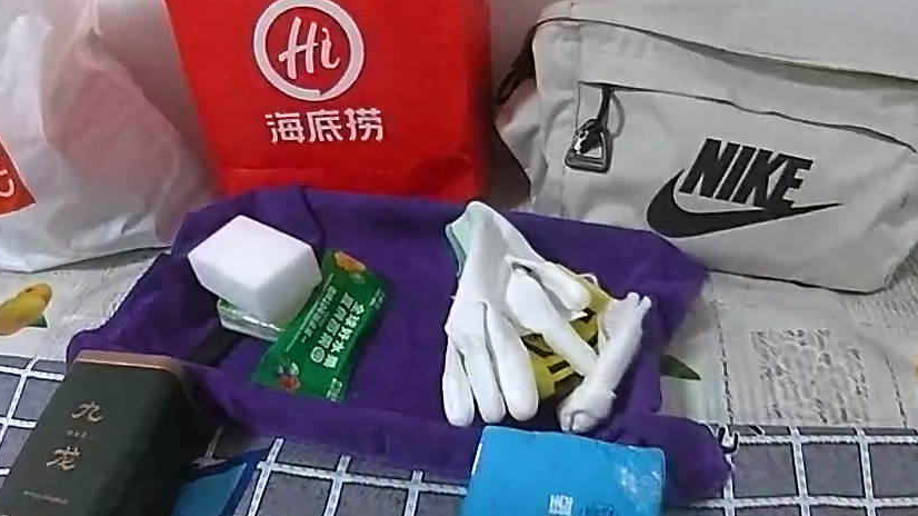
Q1. If someone assumed the white sponge was exactly as large as the grey Nike bag at [759, 134], would they underestimate or overestimate the size of the white sponge?
A) overestimate
B) underestimate
A1. A

Q2. Is the horizontal gap from the grey Nike bag at [759, 134] to the left edge bigger than half the image width?
A) no
B) yes
A2. B

Q3. If the white sponge were used as a stand-in for the size of the grey Nike bag at [759, 134], would that underestimate or overestimate the size of the grey Nike bag at [759, 134]?
A) underestimate
B) overestimate
A3. A

Q4. Is it false that the white sponge sits right of the photo's centre?
A) yes
B) no
A4. A

